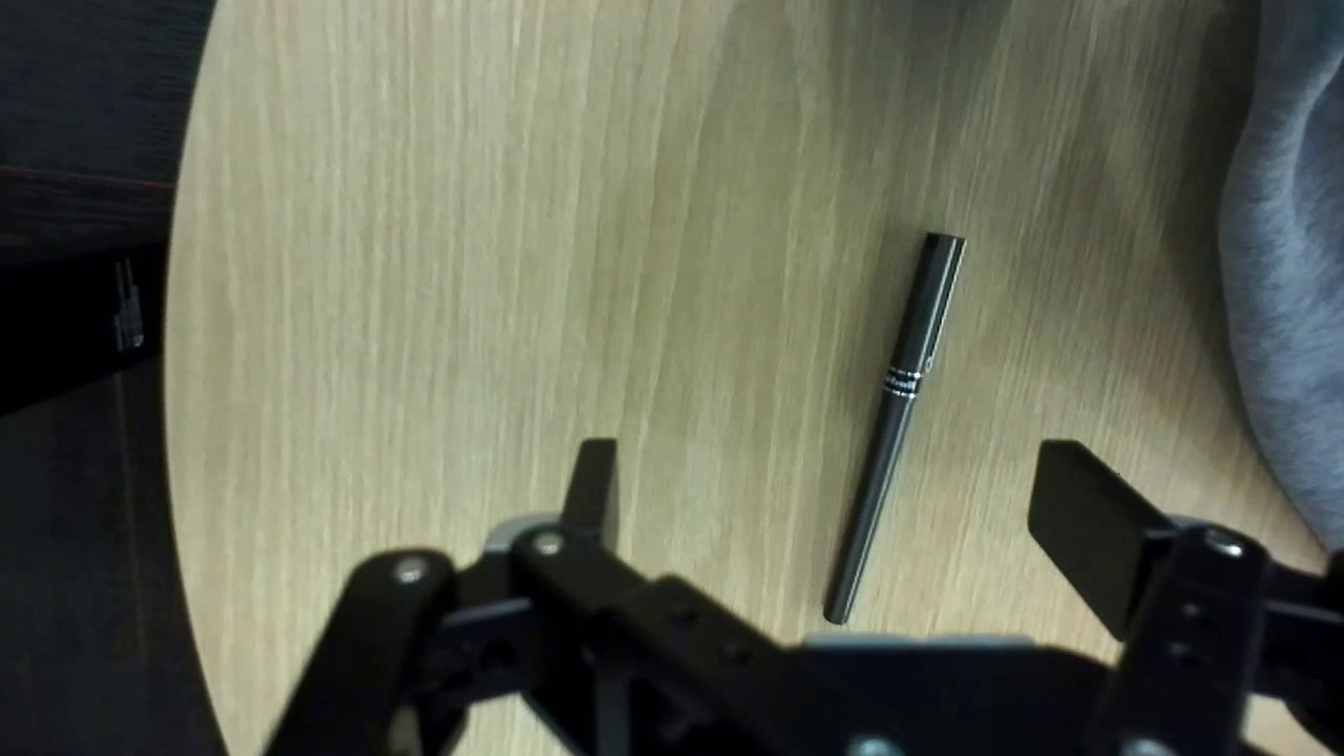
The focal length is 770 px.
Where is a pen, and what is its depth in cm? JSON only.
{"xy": [889, 437], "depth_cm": 24.4}
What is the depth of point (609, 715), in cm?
9.8
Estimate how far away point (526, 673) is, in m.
0.116
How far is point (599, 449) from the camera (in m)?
0.150
